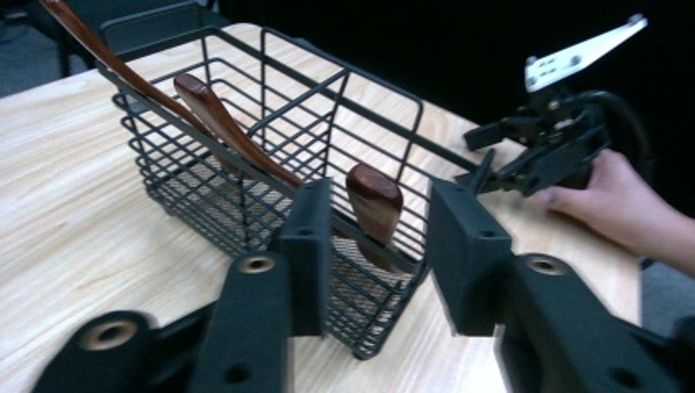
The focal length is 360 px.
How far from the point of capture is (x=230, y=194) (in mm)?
309

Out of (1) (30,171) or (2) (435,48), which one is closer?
(1) (30,171)

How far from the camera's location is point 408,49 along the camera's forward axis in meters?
1.070

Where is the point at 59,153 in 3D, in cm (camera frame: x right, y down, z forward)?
(-25.6, -3.9, 31.4)

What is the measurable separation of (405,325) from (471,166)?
12.7 cm

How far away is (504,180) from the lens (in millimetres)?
317

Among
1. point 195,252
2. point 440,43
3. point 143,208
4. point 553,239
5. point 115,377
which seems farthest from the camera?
point 440,43

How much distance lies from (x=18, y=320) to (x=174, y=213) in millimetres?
110

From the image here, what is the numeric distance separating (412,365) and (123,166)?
0.290 meters

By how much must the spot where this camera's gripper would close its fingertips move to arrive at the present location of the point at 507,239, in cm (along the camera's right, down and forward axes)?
(2.4, 0.2, -3.9)

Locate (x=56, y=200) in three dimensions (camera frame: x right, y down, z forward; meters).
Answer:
(-0.231, 0.003, 0.279)

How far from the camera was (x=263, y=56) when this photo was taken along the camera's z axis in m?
0.227

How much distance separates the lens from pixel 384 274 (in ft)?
0.920

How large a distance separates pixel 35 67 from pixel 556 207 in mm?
1864

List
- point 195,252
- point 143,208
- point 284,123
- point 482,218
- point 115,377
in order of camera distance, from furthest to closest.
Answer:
point 284,123 → point 143,208 → point 195,252 → point 482,218 → point 115,377

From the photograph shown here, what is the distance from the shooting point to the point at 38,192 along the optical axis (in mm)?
282

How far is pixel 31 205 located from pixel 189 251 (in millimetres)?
130

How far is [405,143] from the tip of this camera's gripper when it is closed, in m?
0.308

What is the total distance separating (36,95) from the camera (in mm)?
362

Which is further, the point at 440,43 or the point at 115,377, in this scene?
the point at 440,43

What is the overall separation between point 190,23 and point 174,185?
77.8 centimetres

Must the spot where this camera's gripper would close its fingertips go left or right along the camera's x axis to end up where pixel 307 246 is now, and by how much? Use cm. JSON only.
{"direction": "left", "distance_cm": 1.8}

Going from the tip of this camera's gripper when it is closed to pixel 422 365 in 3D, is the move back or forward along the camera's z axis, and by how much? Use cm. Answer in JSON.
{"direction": "forward", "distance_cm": 12.2}

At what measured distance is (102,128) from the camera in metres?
0.344

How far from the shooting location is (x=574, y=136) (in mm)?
295

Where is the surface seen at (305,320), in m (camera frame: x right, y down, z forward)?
(-0.009, 0.027, 0.079)

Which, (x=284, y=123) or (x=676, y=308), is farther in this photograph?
(x=676, y=308)
